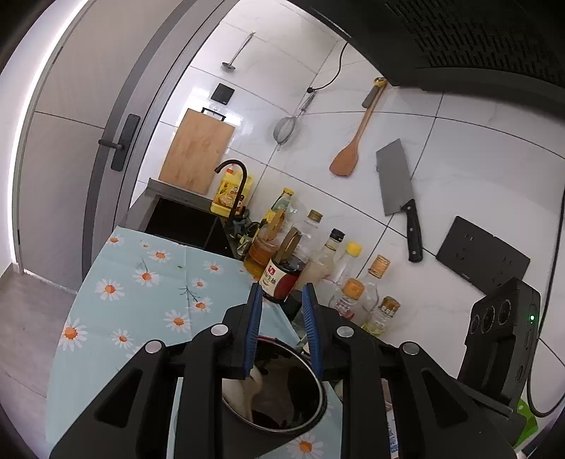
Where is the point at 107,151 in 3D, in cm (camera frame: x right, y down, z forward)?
(-85.4, -40.8, 73.8)

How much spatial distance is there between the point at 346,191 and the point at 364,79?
475 mm

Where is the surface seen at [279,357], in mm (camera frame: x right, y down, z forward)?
(-4, 122, 195)

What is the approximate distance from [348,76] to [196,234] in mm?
1008

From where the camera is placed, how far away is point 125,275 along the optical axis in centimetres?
35.9

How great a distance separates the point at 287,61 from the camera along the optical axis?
860 millimetres

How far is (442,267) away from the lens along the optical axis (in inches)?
12.26

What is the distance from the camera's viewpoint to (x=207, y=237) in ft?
3.398

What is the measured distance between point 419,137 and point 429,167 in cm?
9.2

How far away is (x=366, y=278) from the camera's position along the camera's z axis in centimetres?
39.5

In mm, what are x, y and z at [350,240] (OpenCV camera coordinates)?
(162, 11, 520)

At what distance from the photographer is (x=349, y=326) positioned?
0.082m

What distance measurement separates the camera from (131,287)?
34.3 centimetres

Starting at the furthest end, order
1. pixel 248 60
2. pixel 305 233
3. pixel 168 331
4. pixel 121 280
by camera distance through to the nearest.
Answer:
1. pixel 248 60
2. pixel 305 233
3. pixel 121 280
4. pixel 168 331

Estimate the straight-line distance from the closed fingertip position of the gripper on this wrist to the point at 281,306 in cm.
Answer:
44.0

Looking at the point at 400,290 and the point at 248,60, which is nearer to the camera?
the point at 400,290

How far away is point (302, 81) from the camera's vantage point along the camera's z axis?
3.064 feet

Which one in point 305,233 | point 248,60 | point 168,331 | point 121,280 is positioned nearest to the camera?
point 168,331

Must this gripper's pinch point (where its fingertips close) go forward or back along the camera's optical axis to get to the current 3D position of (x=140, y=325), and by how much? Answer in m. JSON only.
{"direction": "forward", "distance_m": 0.154}

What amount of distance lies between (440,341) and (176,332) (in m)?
0.458

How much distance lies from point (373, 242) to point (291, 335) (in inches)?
11.11

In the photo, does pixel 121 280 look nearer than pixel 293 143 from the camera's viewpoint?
Yes

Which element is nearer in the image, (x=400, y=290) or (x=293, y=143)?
(x=400, y=290)

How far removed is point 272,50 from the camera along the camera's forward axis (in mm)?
807

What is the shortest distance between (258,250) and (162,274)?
29.5 centimetres

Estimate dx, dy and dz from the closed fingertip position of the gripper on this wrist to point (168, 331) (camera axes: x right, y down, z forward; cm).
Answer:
(-19.6, 12.8, 18.0)

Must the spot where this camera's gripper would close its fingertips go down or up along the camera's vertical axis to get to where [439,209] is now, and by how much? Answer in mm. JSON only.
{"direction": "up", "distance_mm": 86}
